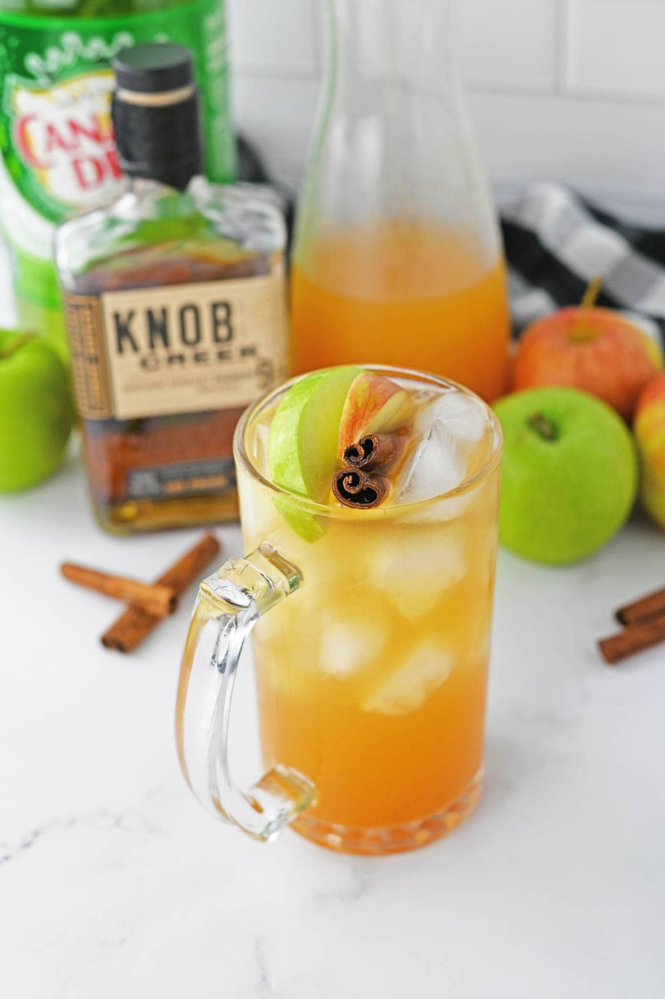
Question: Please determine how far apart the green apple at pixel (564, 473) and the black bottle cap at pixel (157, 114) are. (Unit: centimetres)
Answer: 22.4 cm

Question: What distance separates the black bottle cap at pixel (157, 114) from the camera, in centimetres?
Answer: 73.9 cm

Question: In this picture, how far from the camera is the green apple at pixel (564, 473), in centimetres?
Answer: 76.8 cm

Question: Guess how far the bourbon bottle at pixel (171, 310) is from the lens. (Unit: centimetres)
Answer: 78.1 cm

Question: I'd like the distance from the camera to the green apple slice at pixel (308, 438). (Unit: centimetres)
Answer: 60.4 cm

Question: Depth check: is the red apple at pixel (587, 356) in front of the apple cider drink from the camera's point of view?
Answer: no

